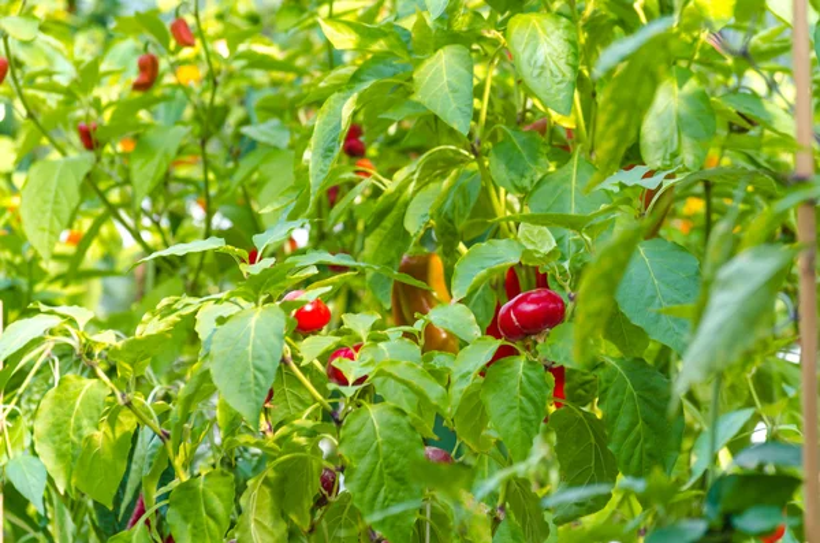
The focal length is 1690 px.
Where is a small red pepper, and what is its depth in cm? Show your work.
Position in the image: (530, 313)
Edge pixels: (499, 327), (563, 301)
Span in the image = sqrt((563 - 499)^2 + (327 - 301)^2) = 69 px
Physical span ≈ 5.4 cm
Distance from the camera = focal length * physical span / span in the image = 1690 * 5.4 / 69 = 132.3 cm
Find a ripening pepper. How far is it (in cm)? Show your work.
Position in the image: (422, 298)
Edge pixels: (413, 255), (435, 349)
Span in the image = sqrt((435 - 413)^2 + (349 - 255)^2) = 97 px
Physical span ≈ 9.3 cm
Distance from the camera = focal length * physical span / span in the image = 1690 * 9.3 / 97 = 162.0 cm
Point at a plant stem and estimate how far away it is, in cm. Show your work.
Position in the image: (140, 419)
Edge pixels: (84, 357), (187, 478)
Span in the image = sqrt((187 - 84)^2 + (478 - 357)^2) = 159 px
Physical span ≈ 13.1 cm
Distance from the camera = focal length * physical span / span in the image = 1690 * 13.1 / 159 = 139.2 cm
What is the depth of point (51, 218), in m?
1.836
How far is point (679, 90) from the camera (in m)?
1.430
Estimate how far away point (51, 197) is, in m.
1.845
